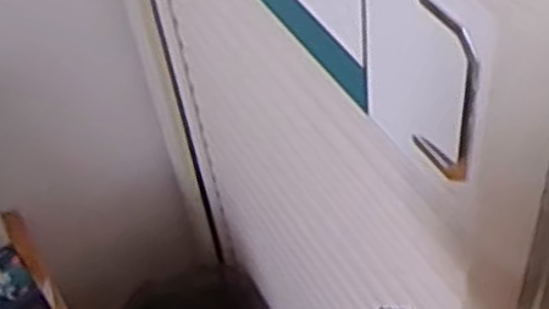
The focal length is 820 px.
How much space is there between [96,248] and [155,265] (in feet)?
0.371

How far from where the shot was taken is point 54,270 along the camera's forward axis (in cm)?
132.5

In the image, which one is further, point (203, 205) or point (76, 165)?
point (203, 205)

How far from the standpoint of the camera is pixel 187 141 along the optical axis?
49.64 inches

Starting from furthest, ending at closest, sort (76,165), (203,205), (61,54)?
(203,205), (76,165), (61,54)

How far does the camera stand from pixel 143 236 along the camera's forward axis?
136.8cm

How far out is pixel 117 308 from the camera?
1416 millimetres

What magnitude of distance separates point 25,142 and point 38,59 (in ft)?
0.441

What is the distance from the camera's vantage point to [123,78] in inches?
46.02

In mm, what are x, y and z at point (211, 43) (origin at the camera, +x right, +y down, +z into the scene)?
(-83, -147, 1076)

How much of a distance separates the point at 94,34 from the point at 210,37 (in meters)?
0.162

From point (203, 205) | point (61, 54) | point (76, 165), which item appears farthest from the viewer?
point (203, 205)

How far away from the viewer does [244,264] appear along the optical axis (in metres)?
1.427

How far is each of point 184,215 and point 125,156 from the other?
0.170 metres

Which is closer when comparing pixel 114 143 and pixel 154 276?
pixel 114 143

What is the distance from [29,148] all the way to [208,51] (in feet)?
0.975

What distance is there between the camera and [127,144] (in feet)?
4.092

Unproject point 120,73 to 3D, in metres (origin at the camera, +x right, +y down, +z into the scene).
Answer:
(-0.219, -0.115, 1.162)

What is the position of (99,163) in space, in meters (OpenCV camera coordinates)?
(-0.265, 0.012, 1.247)

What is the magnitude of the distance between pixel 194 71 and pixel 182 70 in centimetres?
2.0

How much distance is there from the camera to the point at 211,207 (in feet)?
4.514

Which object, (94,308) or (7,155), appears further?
(94,308)

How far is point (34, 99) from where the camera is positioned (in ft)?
3.677
